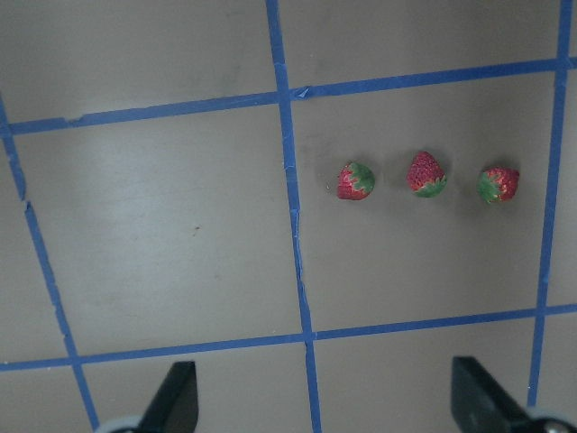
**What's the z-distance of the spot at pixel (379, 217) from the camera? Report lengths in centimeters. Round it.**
about 39 cm

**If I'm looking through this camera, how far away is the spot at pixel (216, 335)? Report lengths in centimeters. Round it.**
about 43 cm

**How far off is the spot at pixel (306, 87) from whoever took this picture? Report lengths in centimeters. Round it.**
about 35 cm

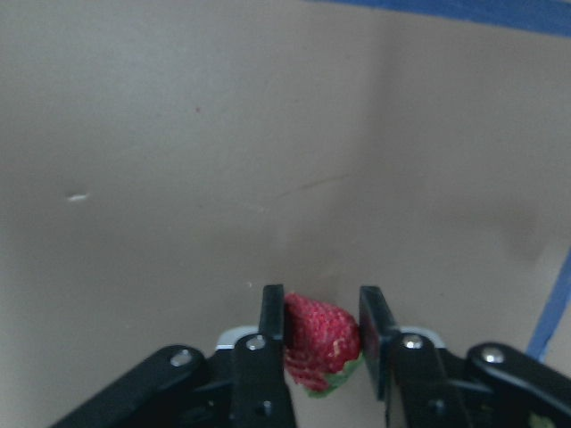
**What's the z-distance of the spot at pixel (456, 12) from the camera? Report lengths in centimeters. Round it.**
about 13 cm

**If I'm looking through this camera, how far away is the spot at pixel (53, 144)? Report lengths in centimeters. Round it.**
about 13 cm

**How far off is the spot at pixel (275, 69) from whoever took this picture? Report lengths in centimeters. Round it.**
about 13 cm

